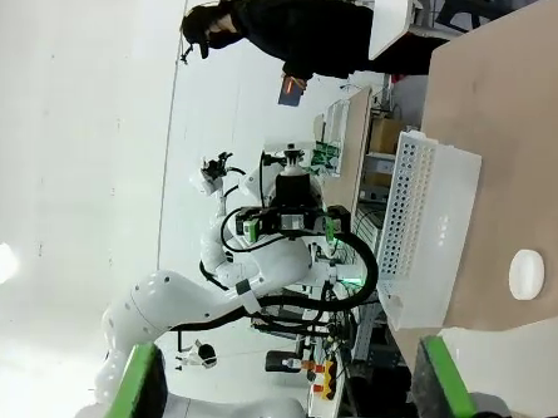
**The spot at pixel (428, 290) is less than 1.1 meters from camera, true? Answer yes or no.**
yes

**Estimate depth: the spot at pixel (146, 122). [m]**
4.26

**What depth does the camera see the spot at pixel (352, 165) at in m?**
1.79

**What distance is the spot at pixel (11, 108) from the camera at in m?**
4.12

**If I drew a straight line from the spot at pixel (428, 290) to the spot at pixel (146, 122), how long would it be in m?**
4.04

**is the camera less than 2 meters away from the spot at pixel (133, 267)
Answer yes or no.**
no

